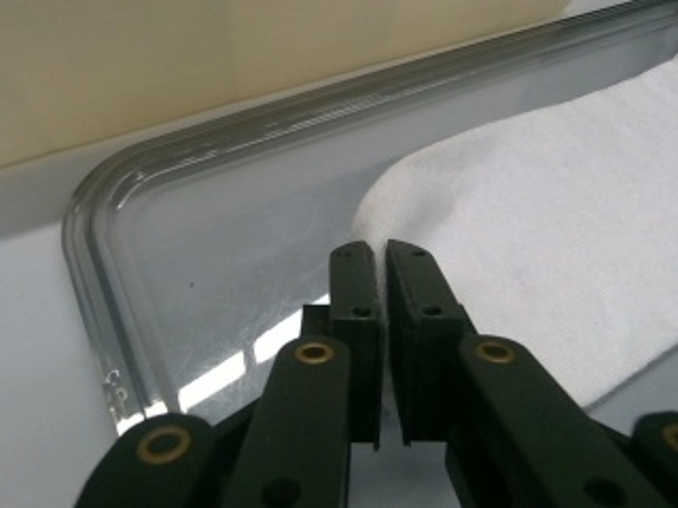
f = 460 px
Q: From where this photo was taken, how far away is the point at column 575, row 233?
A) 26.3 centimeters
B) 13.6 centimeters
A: B
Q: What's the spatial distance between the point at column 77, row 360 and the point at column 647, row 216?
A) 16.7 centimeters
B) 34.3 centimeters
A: A
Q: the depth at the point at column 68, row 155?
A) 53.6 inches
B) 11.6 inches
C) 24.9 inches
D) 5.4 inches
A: D
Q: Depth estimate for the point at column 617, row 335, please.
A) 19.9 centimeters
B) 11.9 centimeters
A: B
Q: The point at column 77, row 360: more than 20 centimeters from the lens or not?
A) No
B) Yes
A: A
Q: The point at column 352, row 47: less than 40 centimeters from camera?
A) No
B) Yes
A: B
